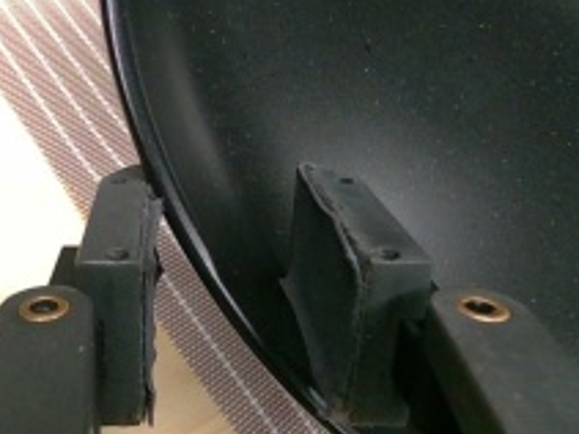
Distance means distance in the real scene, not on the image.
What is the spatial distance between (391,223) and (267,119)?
0.175ft

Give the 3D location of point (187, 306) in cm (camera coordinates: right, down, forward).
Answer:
(-3.7, 3.2, 21.6)

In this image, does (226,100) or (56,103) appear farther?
(56,103)

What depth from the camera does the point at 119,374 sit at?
0.249 ft

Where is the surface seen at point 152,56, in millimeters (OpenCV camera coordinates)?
(-26, -30, 108)

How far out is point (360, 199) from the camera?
9.4 centimetres

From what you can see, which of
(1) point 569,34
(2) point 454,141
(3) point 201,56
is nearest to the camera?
(3) point 201,56

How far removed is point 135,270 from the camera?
0.073 metres

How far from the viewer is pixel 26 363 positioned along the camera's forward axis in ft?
0.189

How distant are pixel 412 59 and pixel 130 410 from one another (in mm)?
131

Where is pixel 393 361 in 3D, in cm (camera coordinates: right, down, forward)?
(1.3, 1.9, 8.3)

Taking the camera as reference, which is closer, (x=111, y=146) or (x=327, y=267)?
(x=327, y=267)

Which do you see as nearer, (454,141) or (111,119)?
(454,141)

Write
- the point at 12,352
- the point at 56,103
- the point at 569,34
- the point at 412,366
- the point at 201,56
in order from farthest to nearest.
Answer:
the point at 56,103 > the point at 569,34 > the point at 201,56 > the point at 412,366 > the point at 12,352

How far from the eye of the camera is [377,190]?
0.489 feet

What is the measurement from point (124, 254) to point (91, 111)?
17.9 cm

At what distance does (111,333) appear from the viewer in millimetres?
75

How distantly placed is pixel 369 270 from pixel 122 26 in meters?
0.056

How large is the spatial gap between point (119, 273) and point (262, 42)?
8.4 cm

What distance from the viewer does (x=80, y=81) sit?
0.792ft

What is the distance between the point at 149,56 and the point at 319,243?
4.7cm

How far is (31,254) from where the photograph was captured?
0.194 metres

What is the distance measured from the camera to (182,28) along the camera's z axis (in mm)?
120
